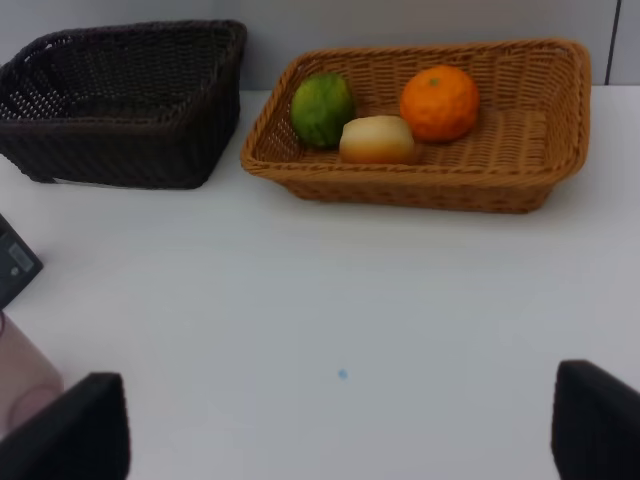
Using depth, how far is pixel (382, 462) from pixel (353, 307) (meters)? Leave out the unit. 0.131
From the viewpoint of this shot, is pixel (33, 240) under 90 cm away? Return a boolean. true
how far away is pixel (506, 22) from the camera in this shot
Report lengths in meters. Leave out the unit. 0.589
